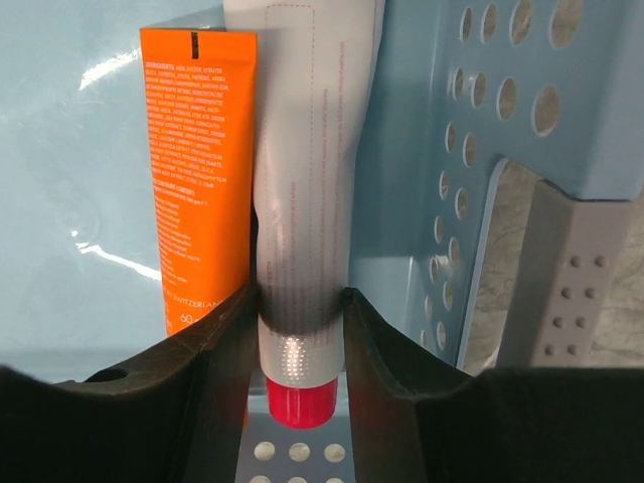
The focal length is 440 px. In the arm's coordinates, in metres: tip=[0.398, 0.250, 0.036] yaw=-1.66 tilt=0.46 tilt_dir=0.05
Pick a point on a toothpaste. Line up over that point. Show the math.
Toothpaste: pixel (320, 34)
Where the gripper would land: (297, 294)
Gap right in the picture ≈ 0.008 m
Gap up in the picture ≈ 0.080 m
Picture right, in the arm's axes = (cos(yaw), sin(yaw)) = (cos(-1.66), sin(-1.66)) = (-0.089, -0.996)
Picture up, in the arm's axes = (-sin(yaw), cos(yaw)) = (0.996, -0.089)
Move = gap right * picture right + gap up * picture up = 0.008 * (-0.089, -0.996) + 0.080 * (0.996, -0.089) = (0.079, -0.015) m
Target = tip + move = (0.398, 0.250) + (0.079, -0.015) = (0.477, 0.235) m
Length of the move = sqrt(0.079^2 + (-0.015)^2) = 0.080 m
Lined up already (within 0.02 m)? 0.080 >= 0.02, so no
